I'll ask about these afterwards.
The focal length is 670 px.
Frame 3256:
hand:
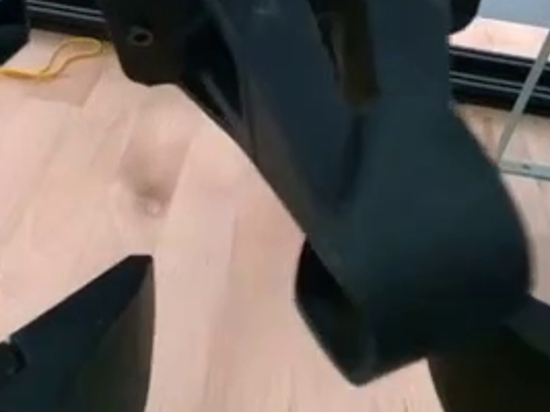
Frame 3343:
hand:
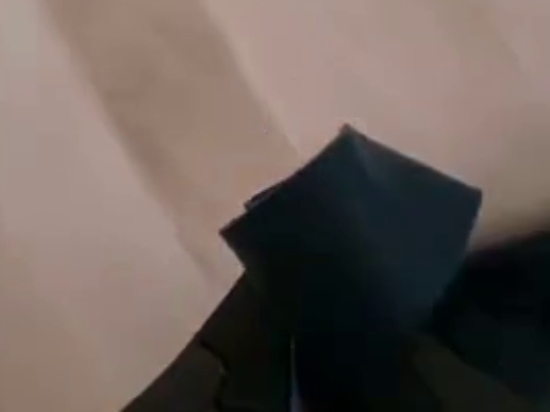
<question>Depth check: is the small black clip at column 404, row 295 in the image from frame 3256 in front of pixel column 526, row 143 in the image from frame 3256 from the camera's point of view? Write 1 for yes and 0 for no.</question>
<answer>1</answer>
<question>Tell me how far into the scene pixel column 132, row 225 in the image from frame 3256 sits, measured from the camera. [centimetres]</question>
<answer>It's roughly 45.2 cm from the lens.</answer>
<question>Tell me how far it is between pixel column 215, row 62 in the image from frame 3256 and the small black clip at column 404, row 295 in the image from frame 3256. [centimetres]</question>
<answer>Estimated: 6.2 cm.</answer>
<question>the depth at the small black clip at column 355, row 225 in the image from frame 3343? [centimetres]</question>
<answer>It's roughly 8.1 cm from the lens.</answer>
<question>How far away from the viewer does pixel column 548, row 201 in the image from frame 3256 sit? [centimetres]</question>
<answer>Close to 54.5 cm.</answer>
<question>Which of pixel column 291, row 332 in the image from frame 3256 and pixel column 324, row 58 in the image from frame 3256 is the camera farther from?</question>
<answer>Pixel column 291, row 332 in the image from frame 3256 sits farther back.</answer>
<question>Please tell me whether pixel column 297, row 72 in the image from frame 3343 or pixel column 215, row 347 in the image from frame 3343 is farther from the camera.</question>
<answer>My answer is pixel column 297, row 72 in the image from frame 3343.</answer>
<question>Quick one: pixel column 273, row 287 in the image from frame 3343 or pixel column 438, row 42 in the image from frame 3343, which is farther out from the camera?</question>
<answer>That would be pixel column 438, row 42 in the image from frame 3343.</answer>
